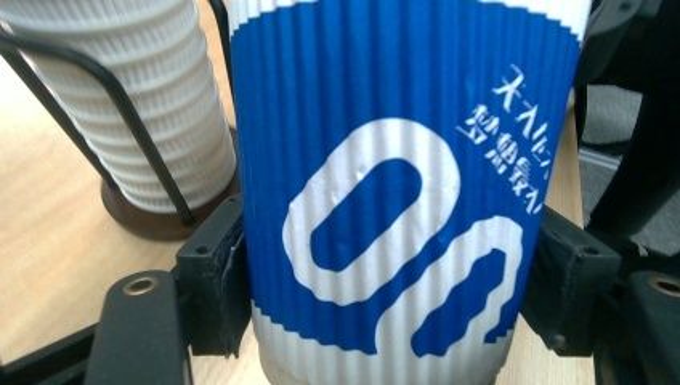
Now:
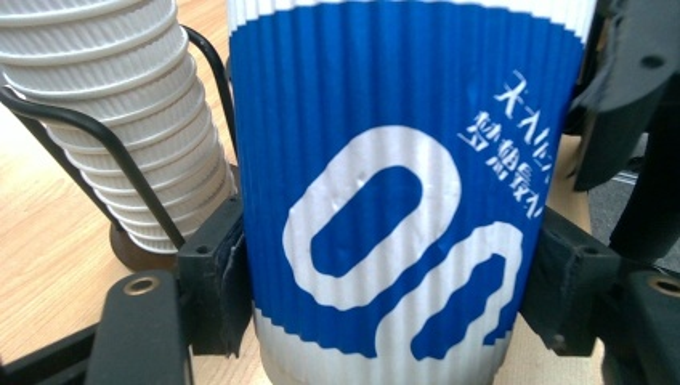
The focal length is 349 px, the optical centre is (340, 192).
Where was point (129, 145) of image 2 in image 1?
[130, 91]
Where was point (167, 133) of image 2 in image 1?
[169, 82]
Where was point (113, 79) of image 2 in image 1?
[114, 15]
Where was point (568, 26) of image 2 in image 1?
on the gripper
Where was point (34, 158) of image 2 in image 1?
[14, 111]
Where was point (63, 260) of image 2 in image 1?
[52, 217]
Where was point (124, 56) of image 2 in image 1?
out of view
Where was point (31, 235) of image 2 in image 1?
[16, 190]
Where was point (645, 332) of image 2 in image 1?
on the gripper
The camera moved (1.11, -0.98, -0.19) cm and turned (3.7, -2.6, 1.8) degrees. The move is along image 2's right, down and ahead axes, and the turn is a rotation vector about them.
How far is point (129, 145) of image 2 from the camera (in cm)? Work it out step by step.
Match in image 1: (130, 91)
Lens distortion: small
With the camera's turn undone = (130, 91) rotated by (-3.7, 2.6, -1.8) degrees = (151, 123)
Parallax in x = 151 - 129 = 22 px
Pixels from centre = 151 - 340 = -189 px
Depth = (focal length * move right - pixels from centre * move ahead) / parallax = (349 * 1.11 - (-189) * (-0.19)) / 22 = (387.39 - 35.91) / 22 = 351.48 / 22 = 16.0 cm
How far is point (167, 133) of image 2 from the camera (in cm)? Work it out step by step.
Match in image 1: (169, 82)
Lens distortion: small
With the camera's turn undone = (169, 82) rotated by (-3.7, 2.6, -1.8) degrees = (188, 113)
Parallax in x = 188 - 167 = 21 px
Pixels from centre = 188 - 340 = -152 px
Depth = (focal length * move right - pixels from centre * move ahead) / parallax = (349 * 1.11 - (-152) * (-0.19)) / 21 = (387.39 - 28.88) / 21 = 358.51 / 21 = 17.1 cm
